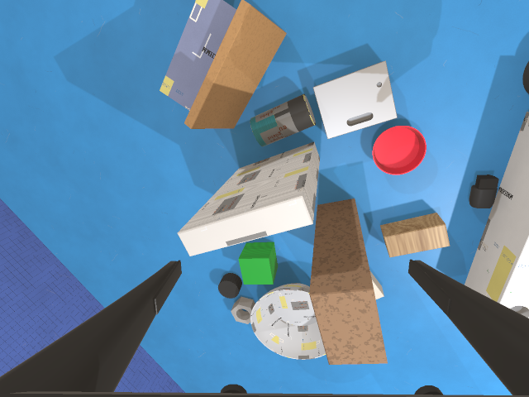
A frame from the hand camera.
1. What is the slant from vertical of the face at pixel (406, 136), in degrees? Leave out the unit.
90
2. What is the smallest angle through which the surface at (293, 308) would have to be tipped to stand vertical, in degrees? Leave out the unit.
90
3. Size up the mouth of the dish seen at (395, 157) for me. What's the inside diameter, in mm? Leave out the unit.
49
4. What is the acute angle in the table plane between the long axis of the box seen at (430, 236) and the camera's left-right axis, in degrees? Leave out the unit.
21
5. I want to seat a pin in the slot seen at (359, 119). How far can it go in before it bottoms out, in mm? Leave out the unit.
12
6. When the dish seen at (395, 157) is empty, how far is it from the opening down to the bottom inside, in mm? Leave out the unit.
12
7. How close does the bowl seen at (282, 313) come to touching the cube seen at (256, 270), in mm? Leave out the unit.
7
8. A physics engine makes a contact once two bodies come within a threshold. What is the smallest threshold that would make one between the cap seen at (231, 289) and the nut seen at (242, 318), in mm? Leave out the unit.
13
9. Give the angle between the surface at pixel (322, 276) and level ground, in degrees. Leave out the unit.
90
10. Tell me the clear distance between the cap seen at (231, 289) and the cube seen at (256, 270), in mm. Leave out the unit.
26
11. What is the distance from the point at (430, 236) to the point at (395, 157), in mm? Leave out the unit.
91
